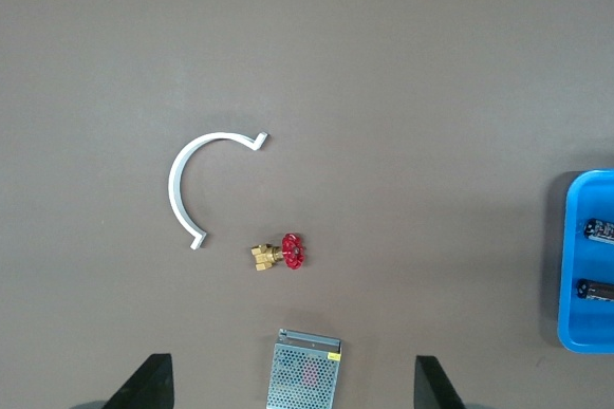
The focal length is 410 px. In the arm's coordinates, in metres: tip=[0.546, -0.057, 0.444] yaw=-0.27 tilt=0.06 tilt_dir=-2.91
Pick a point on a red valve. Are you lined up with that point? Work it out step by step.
Red valve: pixel (293, 251)
Where the gripper would land: (328, 229)
Error right in the picture ~ -0.050 m
Error up in the picture ~ -0.025 m
Picture right, in the arm's axes = (cos(yaw), sin(yaw)) = (cos(-0.27), sin(-0.27)) = (0.964, -0.267)
Picture up, in the arm's axes = (-sin(yaw), cos(yaw)) = (0.267, 0.964)
Move = error right * picture right + error up * picture up = -0.050 * (0.964, -0.267) + (-0.025) * (0.267, 0.964) = (-0.055, -0.011) m
Goal = tip + move = (0.546, -0.057) + (-0.055, -0.011) = (0.491, -0.068) m
Length of the move = sqrt((-0.055)**2 + (-0.011)**2) = 0.056 m
Lined up (within 0.02 m)? 0.056 >= 0.02, so no
